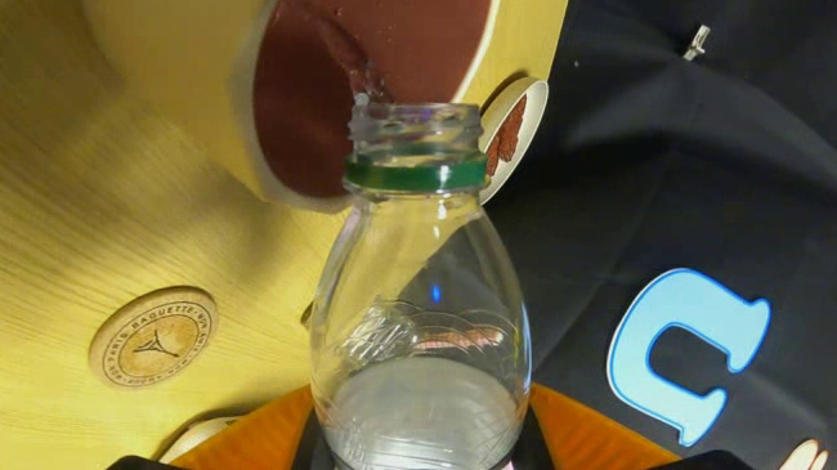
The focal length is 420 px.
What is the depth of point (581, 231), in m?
0.678
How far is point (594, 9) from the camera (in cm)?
81.7
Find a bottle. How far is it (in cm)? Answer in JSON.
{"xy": [417, 309], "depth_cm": 8.8}
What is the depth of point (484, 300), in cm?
9.1
